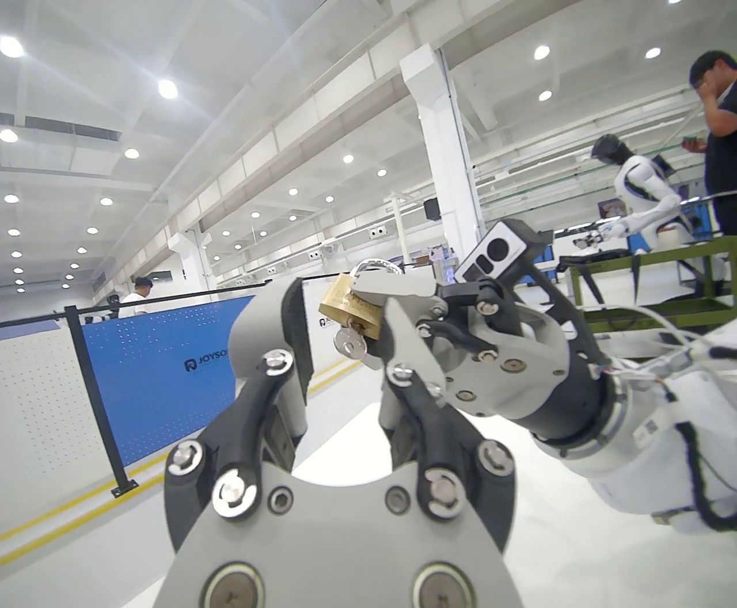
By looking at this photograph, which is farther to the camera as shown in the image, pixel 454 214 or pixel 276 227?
pixel 276 227

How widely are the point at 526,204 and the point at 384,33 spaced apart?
5.238 meters

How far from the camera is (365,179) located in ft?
27.306

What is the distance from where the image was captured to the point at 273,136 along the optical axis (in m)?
7.553

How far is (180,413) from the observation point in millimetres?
1901

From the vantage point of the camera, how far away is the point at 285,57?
19.079ft

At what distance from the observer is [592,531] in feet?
0.938

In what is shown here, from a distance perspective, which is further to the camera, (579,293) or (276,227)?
(276,227)

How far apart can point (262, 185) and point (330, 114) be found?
10.221 ft

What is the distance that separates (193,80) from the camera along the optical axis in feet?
18.366

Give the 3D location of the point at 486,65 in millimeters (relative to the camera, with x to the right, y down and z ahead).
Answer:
(3204, -5592, 5991)

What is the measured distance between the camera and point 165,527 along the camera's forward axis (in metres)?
1.212

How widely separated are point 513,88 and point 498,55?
898 millimetres

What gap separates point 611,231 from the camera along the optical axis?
5.227ft

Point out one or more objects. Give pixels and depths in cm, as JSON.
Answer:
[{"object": "white column", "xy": [443, 143], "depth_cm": 596.1}]

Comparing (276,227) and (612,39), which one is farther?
(276,227)

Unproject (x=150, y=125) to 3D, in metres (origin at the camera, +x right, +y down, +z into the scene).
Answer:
(-4.685, -4.289, 6.162)

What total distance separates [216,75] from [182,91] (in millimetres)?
856
